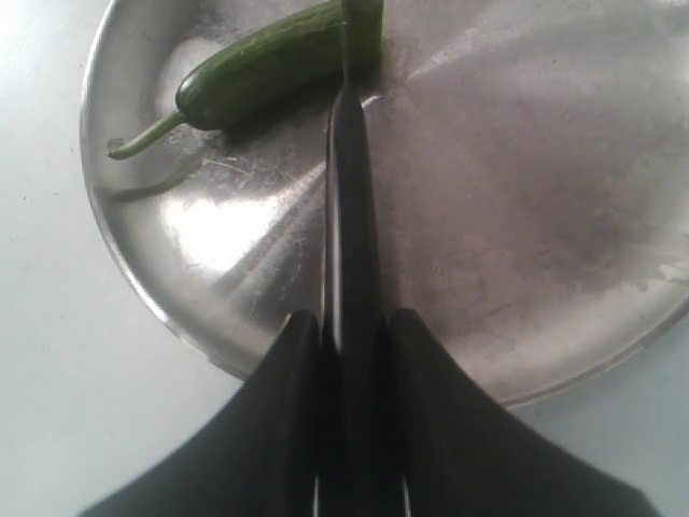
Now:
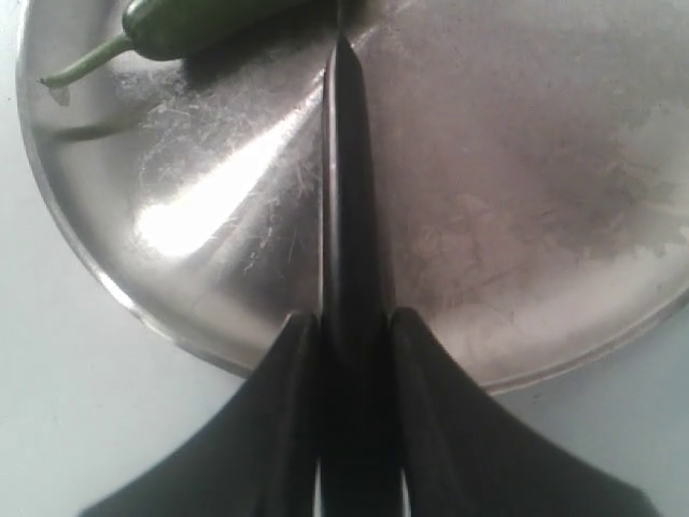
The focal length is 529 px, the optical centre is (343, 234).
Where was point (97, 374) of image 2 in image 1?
[149, 399]
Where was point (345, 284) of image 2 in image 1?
moved
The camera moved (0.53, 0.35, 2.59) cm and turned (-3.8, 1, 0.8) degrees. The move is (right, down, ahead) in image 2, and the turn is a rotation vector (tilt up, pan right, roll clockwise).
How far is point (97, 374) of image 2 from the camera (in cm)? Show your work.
Match in image 1: (149, 399)
Lens distortion: small
With the camera's turn undone = (149, 399) rotated by (3.8, -1, -0.8) degrees = (144, 365)
Disparity in x = 144 - 97 = 47 px
Pixels from centre = 144 - 343 = -199 px
Depth = (focal length * move right - pixels from centre * move ahead) / disparity = (529 * 0.53 - (-199) * 2.59) / 47 = (280.37 - (-515.41)) / 47 = 795.78 / 47 = 16.9 cm
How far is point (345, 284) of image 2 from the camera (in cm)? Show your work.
Match in image 1: it moved, so can't triangulate
Depth by eye ~ 12.2 cm
